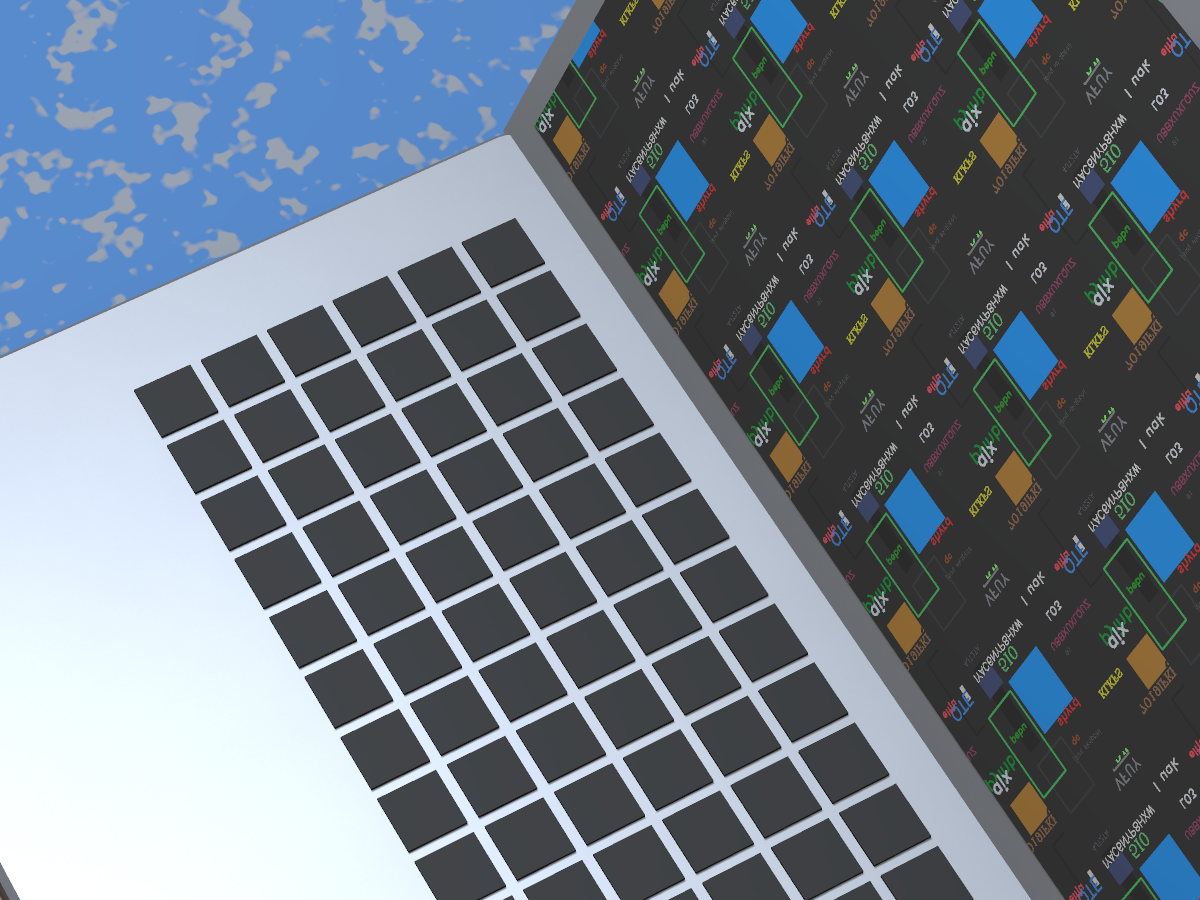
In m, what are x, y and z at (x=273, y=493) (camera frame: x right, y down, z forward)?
(-0.082, 0.011, 0.988)

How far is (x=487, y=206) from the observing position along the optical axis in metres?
1.035

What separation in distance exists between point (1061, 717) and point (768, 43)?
0.182 metres

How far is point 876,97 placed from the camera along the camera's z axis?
3.073 ft

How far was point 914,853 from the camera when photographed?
937mm

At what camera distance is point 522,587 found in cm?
97.3

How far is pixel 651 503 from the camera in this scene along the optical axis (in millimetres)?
988

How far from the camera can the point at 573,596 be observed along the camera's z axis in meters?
0.972

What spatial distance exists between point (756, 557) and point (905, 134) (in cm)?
11.8

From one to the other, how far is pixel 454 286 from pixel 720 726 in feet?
0.475

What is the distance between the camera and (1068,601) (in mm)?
909

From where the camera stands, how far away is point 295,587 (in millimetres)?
972

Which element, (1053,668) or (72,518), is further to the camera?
(72,518)

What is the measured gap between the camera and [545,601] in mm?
971

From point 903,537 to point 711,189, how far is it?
10.5 centimetres

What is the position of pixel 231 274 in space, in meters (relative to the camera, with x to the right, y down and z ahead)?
(-0.096, -0.046, 1.022)

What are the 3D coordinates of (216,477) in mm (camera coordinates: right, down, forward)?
(-96, 7, 989)

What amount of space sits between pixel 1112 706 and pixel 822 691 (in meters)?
0.085

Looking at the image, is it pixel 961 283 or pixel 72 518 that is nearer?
pixel 961 283

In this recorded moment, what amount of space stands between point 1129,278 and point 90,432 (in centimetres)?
27.5
